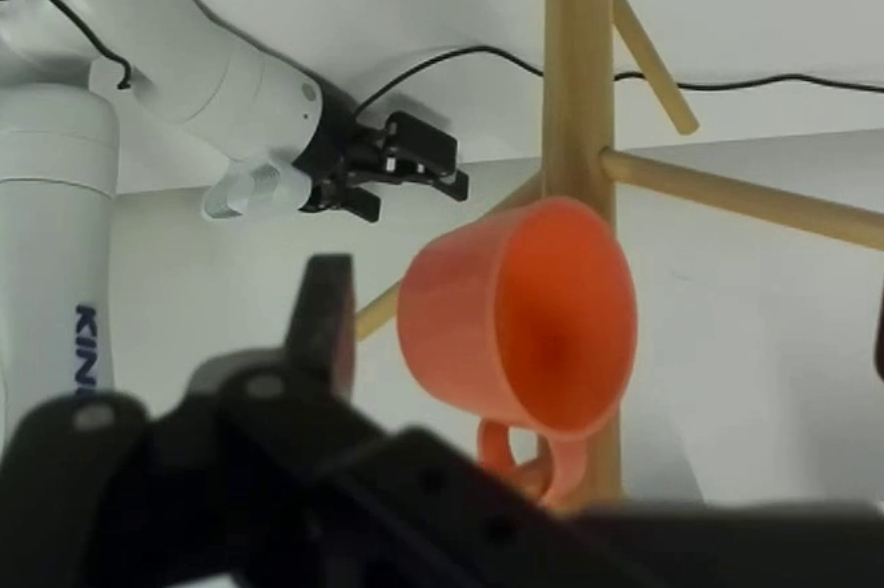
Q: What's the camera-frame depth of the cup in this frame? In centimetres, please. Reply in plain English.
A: As far as I can tell, the cup is 23.6cm from the camera.
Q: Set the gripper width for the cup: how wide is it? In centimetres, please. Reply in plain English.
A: The real width of the cup is roughly 6.1cm.
